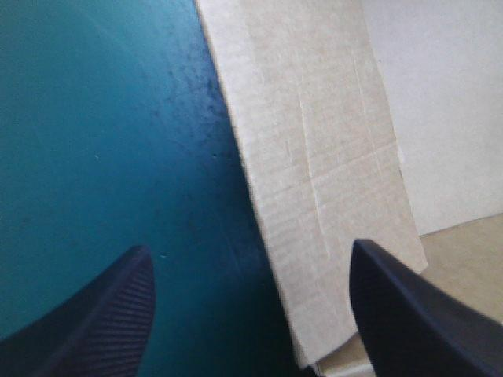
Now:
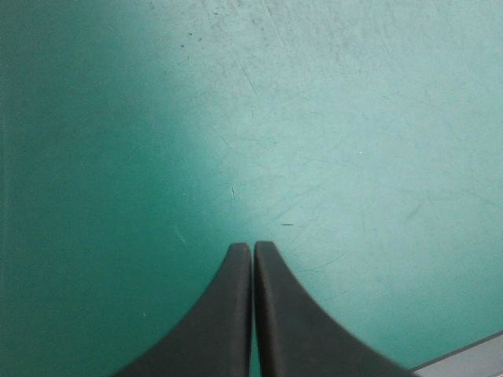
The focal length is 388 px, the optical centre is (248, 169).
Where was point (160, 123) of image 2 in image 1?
out of view
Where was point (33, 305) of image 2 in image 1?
out of view
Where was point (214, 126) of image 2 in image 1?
out of view
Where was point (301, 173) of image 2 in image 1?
out of view
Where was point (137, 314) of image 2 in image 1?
out of view
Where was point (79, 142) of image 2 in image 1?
out of view
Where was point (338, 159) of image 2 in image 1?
out of view
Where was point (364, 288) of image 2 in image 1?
out of view
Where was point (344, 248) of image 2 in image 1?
out of view
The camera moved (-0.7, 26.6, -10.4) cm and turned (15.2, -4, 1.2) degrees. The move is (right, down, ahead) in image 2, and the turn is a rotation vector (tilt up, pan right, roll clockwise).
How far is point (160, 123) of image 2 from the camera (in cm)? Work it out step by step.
Match in image 1: out of view, so can't triangulate
Estimated depth: about 32.9 cm
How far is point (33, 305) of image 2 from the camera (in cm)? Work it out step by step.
Match in image 1: out of view, so can't triangulate
Estimated depth: about 30.5 cm
